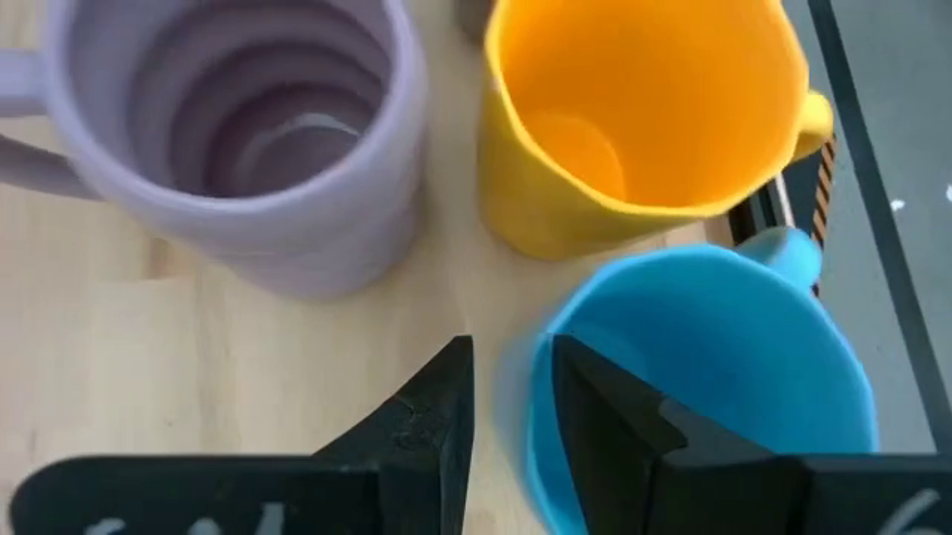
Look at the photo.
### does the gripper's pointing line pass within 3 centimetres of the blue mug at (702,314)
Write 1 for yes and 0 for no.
0

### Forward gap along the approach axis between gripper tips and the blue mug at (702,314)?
Something like 4.7 centimetres.

